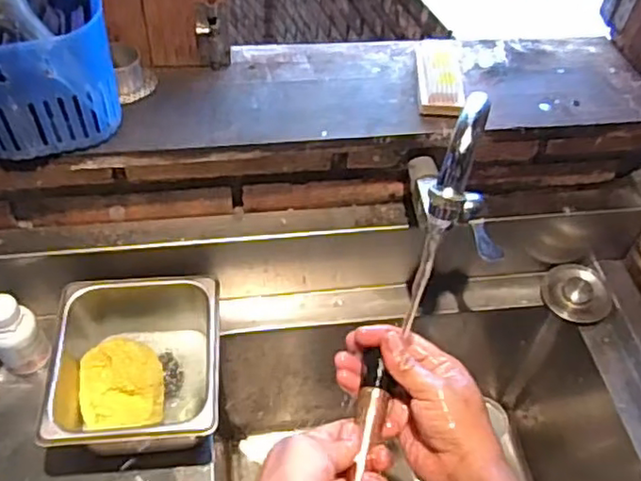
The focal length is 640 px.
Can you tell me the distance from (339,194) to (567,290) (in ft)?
1.027

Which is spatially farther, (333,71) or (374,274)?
(374,274)

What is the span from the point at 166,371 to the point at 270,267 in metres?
0.163

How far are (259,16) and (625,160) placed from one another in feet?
6.770

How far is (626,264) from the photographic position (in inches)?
31.85

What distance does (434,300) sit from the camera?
2.591ft

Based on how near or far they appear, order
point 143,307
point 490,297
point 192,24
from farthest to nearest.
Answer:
point 490,297
point 143,307
point 192,24

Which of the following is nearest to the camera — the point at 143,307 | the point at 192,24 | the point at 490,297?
the point at 192,24

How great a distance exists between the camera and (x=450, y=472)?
477 mm

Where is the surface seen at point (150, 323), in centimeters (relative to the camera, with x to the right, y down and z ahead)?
(-19.0, 9.3, 71.2)

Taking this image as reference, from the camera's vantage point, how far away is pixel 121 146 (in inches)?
23.43

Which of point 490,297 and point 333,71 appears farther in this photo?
point 490,297

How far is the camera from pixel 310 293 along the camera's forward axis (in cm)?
76.8

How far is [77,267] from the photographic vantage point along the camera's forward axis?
2.434 ft

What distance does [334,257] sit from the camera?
2.450ft

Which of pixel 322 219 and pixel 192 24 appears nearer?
pixel 192 24

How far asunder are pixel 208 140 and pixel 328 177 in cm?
14.9

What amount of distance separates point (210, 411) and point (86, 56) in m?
0.329

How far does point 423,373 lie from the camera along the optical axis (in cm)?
50.2

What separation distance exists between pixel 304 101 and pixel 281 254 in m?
0.179

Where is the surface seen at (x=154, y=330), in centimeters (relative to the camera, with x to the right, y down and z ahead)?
(-18.6, 10.1, 71.2)

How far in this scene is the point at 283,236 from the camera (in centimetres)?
71.6

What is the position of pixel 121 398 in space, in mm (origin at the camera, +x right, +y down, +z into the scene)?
(-199, 158, 637)
